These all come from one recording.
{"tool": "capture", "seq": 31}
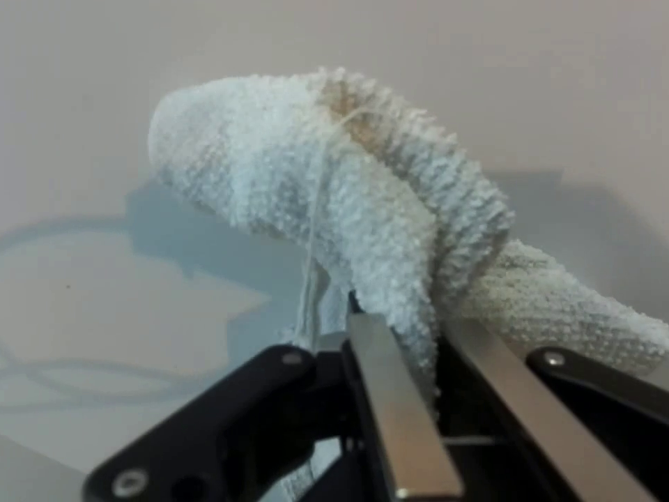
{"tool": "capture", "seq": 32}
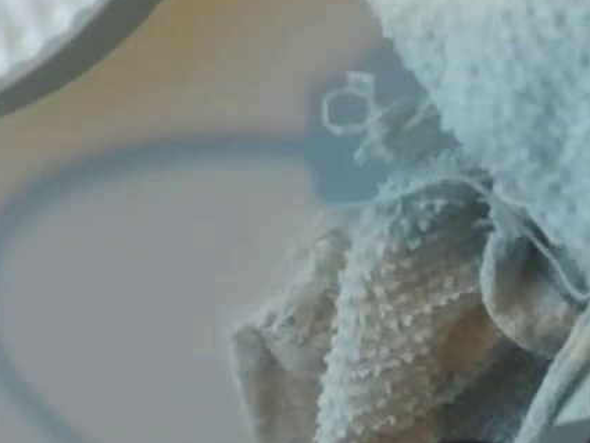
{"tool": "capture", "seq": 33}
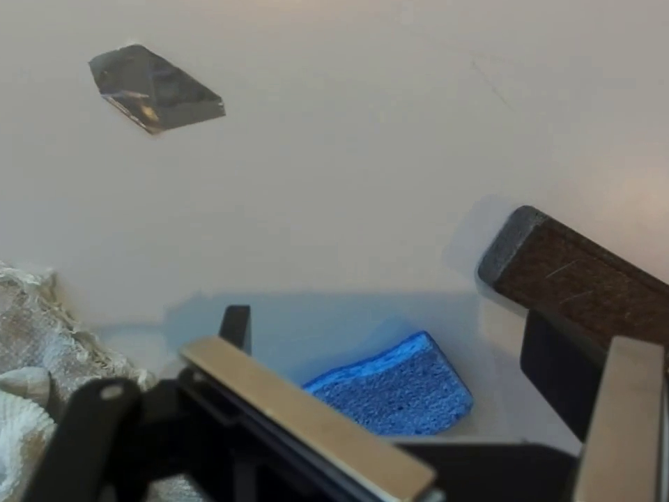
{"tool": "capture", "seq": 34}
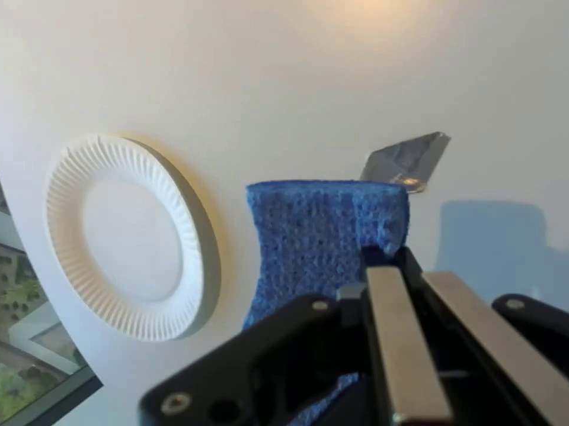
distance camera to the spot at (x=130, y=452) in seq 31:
8.4 cm
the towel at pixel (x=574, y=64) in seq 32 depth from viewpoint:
12.5 cm
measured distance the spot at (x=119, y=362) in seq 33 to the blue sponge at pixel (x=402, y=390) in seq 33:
18.1 cm
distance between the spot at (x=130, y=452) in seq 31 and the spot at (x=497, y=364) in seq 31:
8.0 cm
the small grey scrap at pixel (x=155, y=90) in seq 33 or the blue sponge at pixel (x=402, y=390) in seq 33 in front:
the small grey scrap
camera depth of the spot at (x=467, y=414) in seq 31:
12.7 cm
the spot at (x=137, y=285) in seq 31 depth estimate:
25.5 cm
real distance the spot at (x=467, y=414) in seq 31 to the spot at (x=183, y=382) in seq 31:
20.0 cm
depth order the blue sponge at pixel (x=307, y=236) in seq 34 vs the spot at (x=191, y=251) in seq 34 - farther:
the spot at (x=191, y=251) in seq 34
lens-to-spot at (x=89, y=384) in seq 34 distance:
169.8 cm
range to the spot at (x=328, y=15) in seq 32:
22.4 cm
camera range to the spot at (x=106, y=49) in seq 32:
24.2 cm
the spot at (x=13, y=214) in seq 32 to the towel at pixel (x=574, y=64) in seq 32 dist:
17.7 cm
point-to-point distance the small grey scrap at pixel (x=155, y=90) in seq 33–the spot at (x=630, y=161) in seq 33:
27.3 cm
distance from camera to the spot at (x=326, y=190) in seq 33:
30.2 cm
